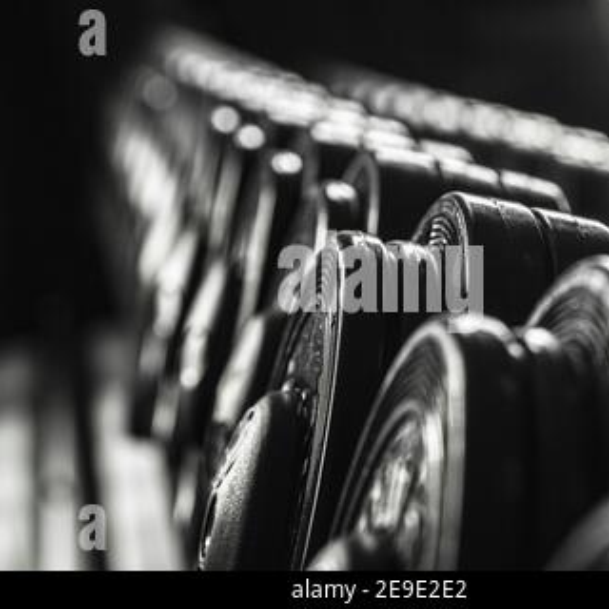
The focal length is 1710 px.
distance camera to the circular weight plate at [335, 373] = 0.861 meters
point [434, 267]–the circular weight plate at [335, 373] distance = 0.076 meters
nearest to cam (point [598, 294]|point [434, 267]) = point [598, 294]
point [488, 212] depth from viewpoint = 0.895 meters
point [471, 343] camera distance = 0.715 meters
